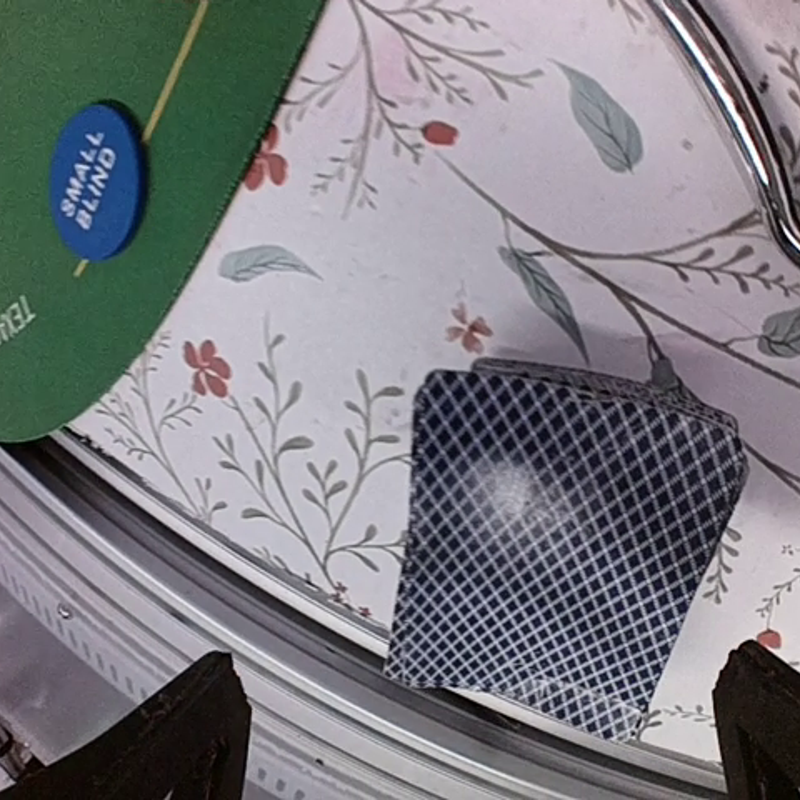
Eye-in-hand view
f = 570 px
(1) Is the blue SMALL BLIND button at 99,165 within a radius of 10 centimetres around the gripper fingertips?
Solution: no
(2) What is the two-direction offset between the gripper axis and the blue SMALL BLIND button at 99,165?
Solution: left by 11.2 centimetres, then up by 9.2 centimetres
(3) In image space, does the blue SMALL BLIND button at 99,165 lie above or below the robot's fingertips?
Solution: above
